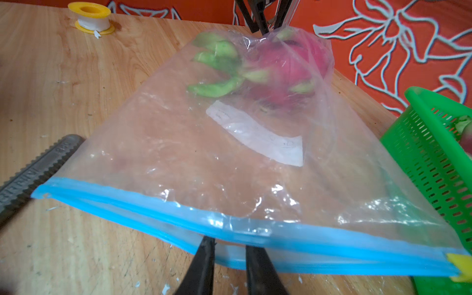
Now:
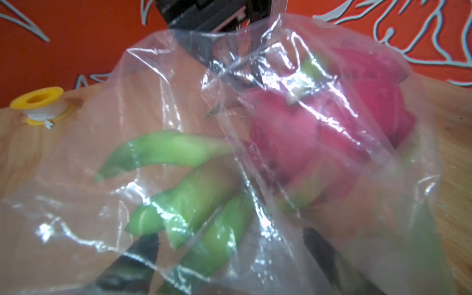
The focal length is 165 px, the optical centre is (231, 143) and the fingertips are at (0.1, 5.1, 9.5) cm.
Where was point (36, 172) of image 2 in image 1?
[98, 66]
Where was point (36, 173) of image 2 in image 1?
[98, 67]
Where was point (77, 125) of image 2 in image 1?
[121, 44]
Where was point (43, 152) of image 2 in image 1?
[98, 54]
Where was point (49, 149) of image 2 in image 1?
[103, 53]
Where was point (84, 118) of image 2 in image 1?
[126, 41]
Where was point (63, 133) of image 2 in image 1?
[111, 45]
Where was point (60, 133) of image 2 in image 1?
[108, 44]
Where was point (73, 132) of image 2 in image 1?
[119, 48]
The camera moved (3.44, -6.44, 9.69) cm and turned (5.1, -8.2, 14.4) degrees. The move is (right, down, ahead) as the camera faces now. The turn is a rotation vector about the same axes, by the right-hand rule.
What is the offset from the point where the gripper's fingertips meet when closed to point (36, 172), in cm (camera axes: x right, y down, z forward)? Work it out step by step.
Same point in image 1: (98, 66)
Lens distortion: small
With the camera's turn undone = (98, 66) rotated by (-5.1, 8.2, -14.4) degrees = (125, 118)
Shift in x = 125 - 36 = 89 px
Pixels from centre = 125 - 231 = -106 px
Depth = (focal length · move right - pixels from centre · move ahead) / shift = (165 · 3.44 - (-106) · 9.69) / 89 = (567.6 - (-1027.14)) / 89 = 1594.74 / 89 = 17.9 cm
Right of the camera ≈ -21.2 cm
Down from the camera ≈ 3.0 cm
From the fingertips = (right, down, depth) - fingertips = (-21.2, 3.0, 17.9) - (0.1, 5.1, 9.5) = (-21.3, -2.1, 8.4) cm
Between the fingers? no
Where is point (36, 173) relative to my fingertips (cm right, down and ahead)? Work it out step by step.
Same point in image 1: (98, 67)
Lens distortion: small
With the camera's turn undone = (98, 67) rotated by (-5.1, 8.2, -14.4) degrees = (125, 118)
Shift in x = 125 - 36 = 89 px
Pixels from centre = 125 - 231 = -106 px
Depth = (focal length · move right - pixels from centre · move ahead) / shift = (165 · 3.44 - (-106) · 9.69) / 89 = (567.6 - (-1027.14)) / 89 = 1594.74 / 89 = 17.9 cm
Right of the camera ≈ -21.1 cm
Down from the camera ≈ 3.0 cm
From the fingertips = (right, down, depth) - fingertips = (-21.1, 3.0, 17.9) - (0.1, 5.1, 9.5) = (-21.2, -2.1, 8.4) cm
Between the fingers? no
